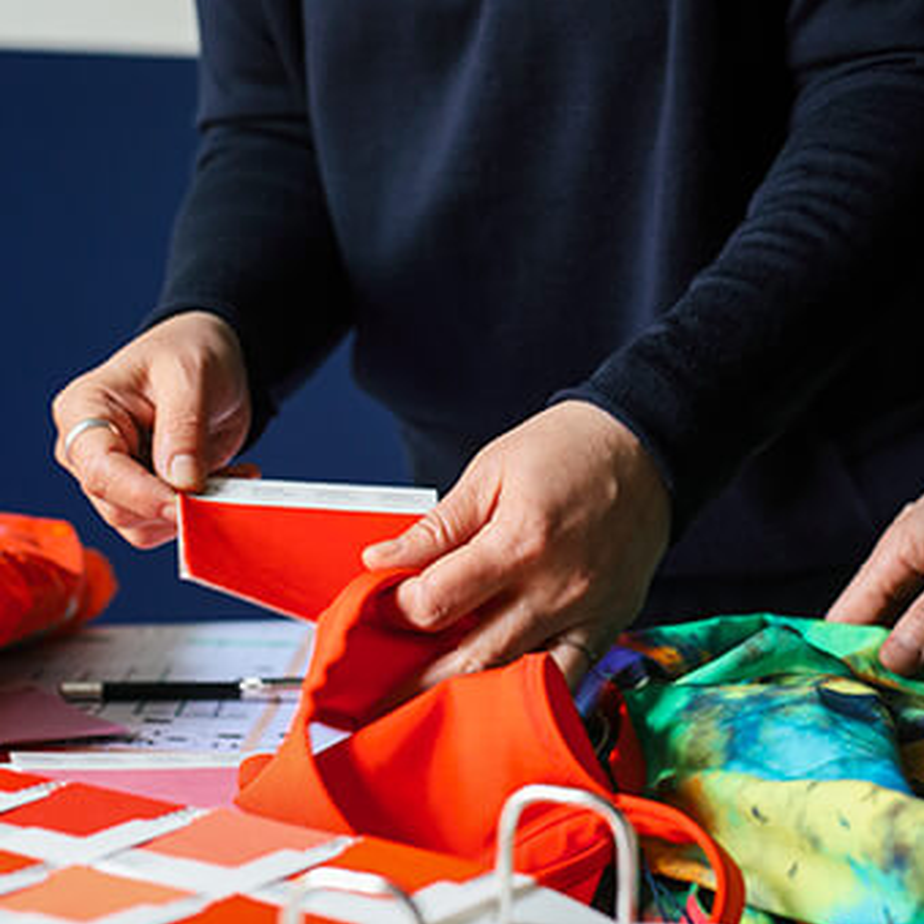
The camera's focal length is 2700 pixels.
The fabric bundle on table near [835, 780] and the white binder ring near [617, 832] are 0.19 m apart.
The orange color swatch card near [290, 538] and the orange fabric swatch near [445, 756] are 0.22 m apart.
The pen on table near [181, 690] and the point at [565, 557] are 0.33 m apart.
